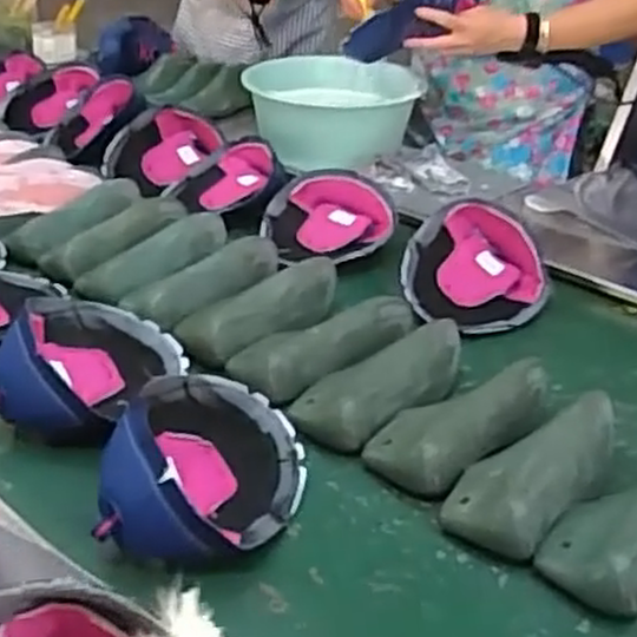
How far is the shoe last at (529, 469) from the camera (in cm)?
81.3
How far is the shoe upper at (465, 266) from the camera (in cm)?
113.7
